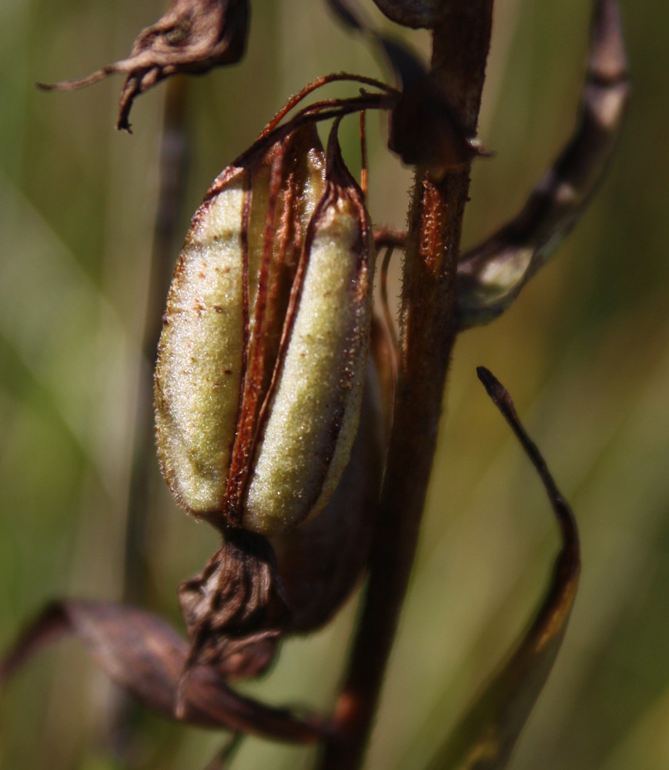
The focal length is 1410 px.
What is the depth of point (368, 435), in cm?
4.9
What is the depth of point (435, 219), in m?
0.04
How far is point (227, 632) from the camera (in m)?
0.05
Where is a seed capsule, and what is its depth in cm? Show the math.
Location: (266, 339)
Edge pixels: (239, 523), (300, 129)
Span in the image = sqrt((300 - 239)^2 + (523 - 129)^2) = 399 px
Real span ≈ 1.2 cm
Depth = focal length * real span / span in the image = 1410 * 1.2 / 399 = 4.2 cm
